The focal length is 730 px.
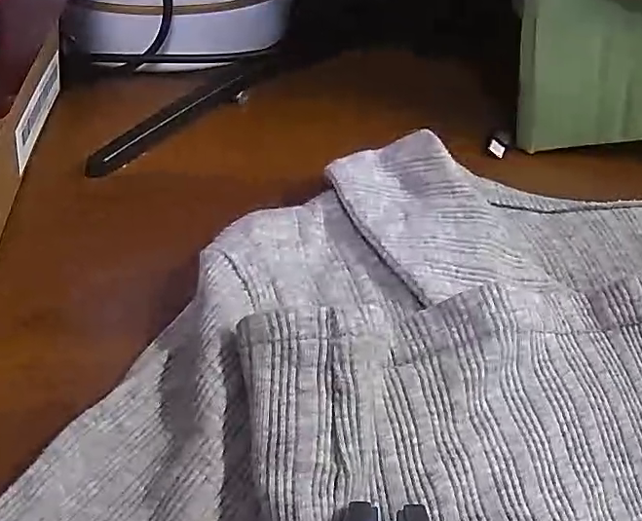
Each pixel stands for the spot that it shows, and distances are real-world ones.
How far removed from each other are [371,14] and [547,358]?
0.763 ft

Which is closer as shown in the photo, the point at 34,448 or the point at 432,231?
the point at 34,448

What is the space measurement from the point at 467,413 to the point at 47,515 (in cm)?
10.9

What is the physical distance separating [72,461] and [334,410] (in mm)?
66

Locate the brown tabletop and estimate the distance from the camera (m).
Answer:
(76, 280), 0.218 m

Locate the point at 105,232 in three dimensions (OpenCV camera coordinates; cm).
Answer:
(-7.2, -1.0, 23.5)

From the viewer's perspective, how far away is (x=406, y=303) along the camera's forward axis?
0.218 metres

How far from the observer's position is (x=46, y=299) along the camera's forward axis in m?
0.210

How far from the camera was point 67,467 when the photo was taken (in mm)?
162

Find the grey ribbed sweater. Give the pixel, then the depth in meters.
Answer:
(583, 378), 0.199 meters

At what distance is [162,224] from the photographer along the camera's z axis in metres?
0.242

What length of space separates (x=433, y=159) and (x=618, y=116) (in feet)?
0.355

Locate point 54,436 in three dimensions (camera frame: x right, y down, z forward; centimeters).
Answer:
(-7.0, 4.4, 17.5)

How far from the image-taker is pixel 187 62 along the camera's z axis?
0.993 feet

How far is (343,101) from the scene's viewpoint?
317 mm

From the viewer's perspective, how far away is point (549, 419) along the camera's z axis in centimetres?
18.7

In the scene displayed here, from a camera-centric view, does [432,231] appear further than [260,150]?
No

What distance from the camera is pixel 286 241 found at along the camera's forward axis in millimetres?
228

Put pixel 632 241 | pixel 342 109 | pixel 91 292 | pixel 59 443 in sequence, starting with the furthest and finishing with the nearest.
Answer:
pixel 342 109
pixel 632 241
pixel 91 292
pixel 59 443
